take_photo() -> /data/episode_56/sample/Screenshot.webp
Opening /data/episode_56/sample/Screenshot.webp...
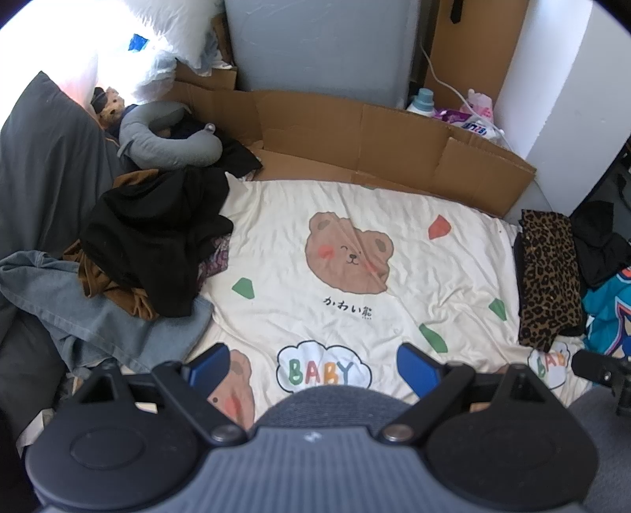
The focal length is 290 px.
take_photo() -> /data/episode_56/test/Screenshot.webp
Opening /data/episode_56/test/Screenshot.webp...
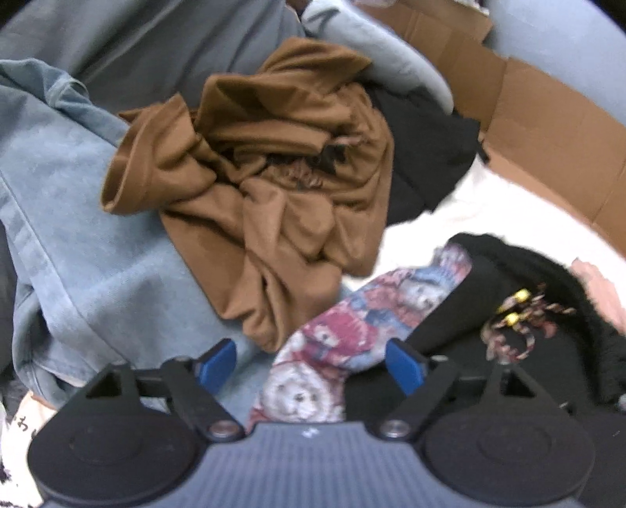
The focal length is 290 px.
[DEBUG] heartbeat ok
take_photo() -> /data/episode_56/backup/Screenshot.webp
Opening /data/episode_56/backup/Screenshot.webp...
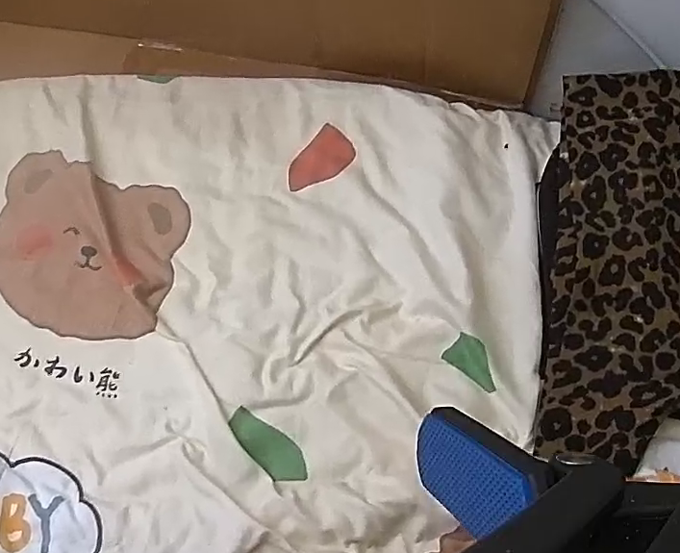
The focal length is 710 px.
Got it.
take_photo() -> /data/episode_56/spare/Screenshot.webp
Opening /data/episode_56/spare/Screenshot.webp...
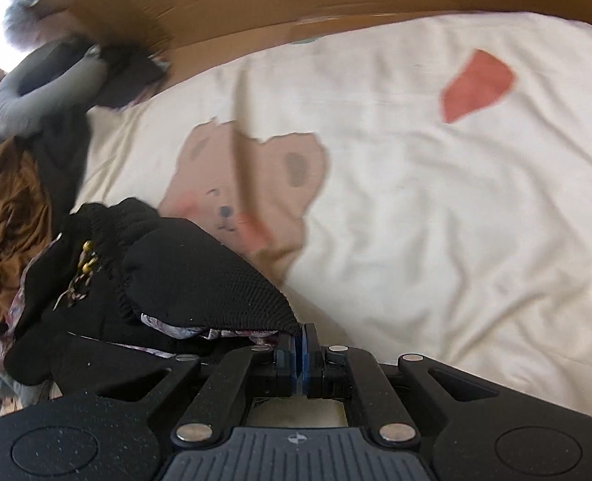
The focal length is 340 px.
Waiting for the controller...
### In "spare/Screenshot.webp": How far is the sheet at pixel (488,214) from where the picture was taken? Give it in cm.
around 18.8 cm

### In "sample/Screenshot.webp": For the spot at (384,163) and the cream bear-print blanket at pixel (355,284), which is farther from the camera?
the spot at (384,163)

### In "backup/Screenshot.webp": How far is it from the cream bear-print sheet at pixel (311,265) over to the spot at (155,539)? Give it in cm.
around 26.9 cm

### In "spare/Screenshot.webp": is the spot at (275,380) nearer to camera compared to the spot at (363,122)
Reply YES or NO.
YES

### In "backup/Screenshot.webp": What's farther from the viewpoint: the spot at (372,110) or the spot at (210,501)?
the spot at (372,110)

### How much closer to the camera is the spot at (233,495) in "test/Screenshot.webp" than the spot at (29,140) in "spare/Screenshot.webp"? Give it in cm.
42.6 cm

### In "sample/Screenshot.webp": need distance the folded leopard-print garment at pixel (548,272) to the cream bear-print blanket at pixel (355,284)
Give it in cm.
around 46.1 cm

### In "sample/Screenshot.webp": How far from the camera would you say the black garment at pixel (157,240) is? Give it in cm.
around 52.1 cm

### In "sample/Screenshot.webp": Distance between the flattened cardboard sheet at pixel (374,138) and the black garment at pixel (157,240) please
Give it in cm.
around 56.1 cm

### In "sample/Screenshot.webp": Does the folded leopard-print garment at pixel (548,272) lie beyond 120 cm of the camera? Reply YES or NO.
NO

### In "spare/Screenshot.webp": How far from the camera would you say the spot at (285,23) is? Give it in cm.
around 41.0 cm

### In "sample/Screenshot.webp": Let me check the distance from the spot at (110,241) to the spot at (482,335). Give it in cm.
around 77.5 cm

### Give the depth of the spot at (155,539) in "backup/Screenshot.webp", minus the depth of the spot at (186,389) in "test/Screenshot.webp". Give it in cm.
43.3 cm

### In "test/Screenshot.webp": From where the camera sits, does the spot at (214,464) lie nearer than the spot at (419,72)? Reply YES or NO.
YES

